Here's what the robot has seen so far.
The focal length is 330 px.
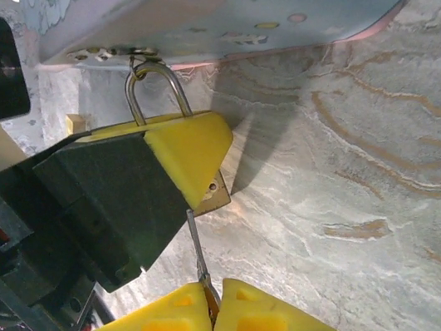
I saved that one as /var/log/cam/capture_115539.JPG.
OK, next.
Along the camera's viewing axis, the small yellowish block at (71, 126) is 36.2 centimeters out.
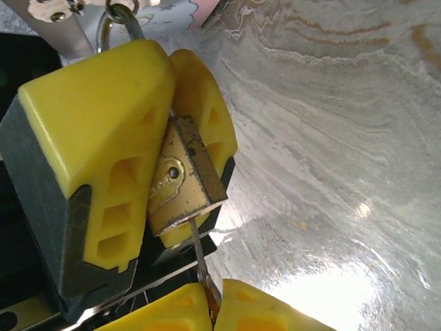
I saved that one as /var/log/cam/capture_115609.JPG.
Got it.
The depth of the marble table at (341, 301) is 12.7 centimeters.
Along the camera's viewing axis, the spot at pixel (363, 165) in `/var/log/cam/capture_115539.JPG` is 10.6 centimeters out.
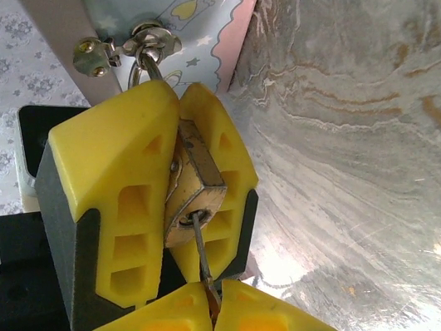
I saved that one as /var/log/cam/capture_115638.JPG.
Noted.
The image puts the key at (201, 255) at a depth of 9.1 centimeters.
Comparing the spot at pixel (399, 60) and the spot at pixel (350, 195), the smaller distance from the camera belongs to the spot at pixel (399, 60).
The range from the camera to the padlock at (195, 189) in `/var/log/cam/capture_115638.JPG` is 8.3 centimeters.
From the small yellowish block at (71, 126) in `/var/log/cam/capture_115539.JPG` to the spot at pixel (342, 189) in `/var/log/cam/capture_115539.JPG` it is 33.0 centimeters.
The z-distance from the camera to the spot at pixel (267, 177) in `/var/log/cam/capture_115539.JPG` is 14.1 centimeters.
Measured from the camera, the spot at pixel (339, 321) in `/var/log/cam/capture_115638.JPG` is 15.0 centimeters away.
